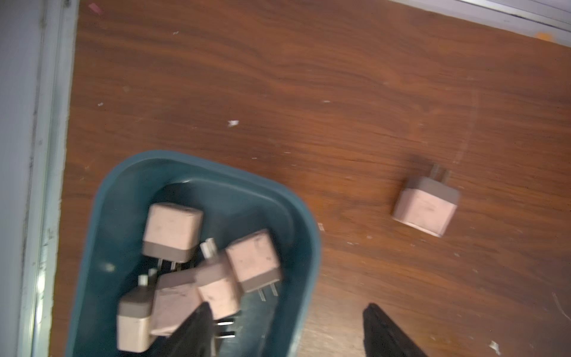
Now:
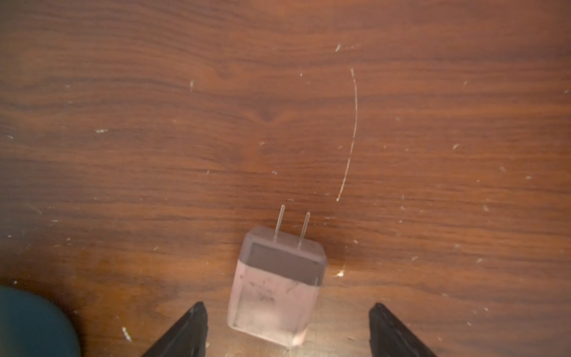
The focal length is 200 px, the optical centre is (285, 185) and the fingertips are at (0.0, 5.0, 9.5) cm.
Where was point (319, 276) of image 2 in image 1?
[457, 200]
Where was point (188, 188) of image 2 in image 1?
[374, 144]
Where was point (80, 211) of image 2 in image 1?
[304, 149]
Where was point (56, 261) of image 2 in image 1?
[283, 178]
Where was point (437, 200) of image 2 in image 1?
[505, 170]
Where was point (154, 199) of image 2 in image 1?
[352, 147]
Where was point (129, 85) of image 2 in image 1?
[348, 76]
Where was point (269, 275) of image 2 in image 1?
[434, 198]
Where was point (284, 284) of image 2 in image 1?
[440, 203]
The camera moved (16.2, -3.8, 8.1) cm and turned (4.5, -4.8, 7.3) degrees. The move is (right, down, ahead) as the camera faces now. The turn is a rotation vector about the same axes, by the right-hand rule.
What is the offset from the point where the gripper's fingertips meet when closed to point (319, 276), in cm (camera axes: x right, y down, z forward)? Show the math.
In image 1: (457, 200)
Lens distortion: small
Corrected for the turn = (457, 200) rotated by (-4.5, 4.8, -7.3) degrees = (491, 193)
Shift in x = 491 - 319 = 172 px
Pixels from centre = 491 - 285 = 206 px
Depth = (focal length * move right - pixels from centre * move ahead) / shift = (200 * 16.2 - 206 * 8.1) / 172 = (3240 - 1668.6) / 172 = 1571.4 / 172 = 9.1 cm
Right of the camera: about 1.6 cm
Down from the camera: about 3.8 cm
Offset = (right, down, depth) - fingertips = (1.6, 3.8, 9.1) - (0.0, 5.0, 9.5) = (1.6, -1.2, -0.4) cm
Between the fingers? maybe
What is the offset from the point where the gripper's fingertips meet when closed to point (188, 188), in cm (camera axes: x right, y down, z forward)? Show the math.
In image 1: (374, 144)
Lens distortion: small
Corrected for the turn = (374, 144) rotated by (-4.5, 4.8, -7.3) degrees = (388, 147)
Shift in x = 388 - 188 = 200 px
Pixels from centre = 388 - 285 = 103 px
Depth = (focal length * move right - pixels from centre * move ahead) / shift = (200 * 16.2 - 103 * 8.1) / 200 = (3240 - 834.3) / 200 = 2405.7 / 200 = 12.0 cm
Right of the camera = (x - centre x) * depth / focal length = (188 - 285) * 12.0 / 200 = -5.8 cm
Down from the camera = (y - centre y) * depth / focal length = (188 - 185) * 12.0 / 200 = 0.2 cm
Offset = (right, down, depth) - fingertips = (-5.8, 0.2, 12.0) - (0.0, 5.0, 9.5) = (-5.8, -4.8, 2.5) cm
Between the fingers? no
